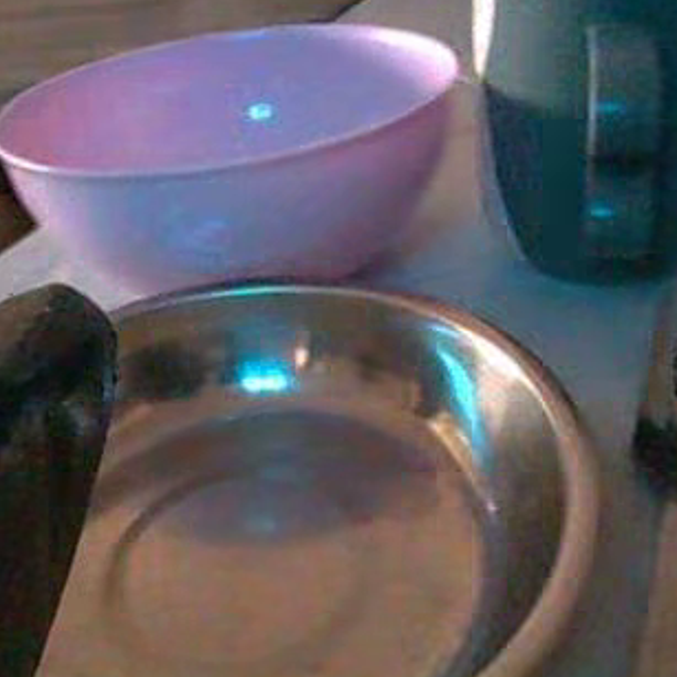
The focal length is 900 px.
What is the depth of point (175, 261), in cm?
23.6
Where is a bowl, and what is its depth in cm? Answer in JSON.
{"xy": [226, 195], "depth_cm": 22.0}
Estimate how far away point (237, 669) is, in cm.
16.9
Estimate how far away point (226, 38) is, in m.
0.339
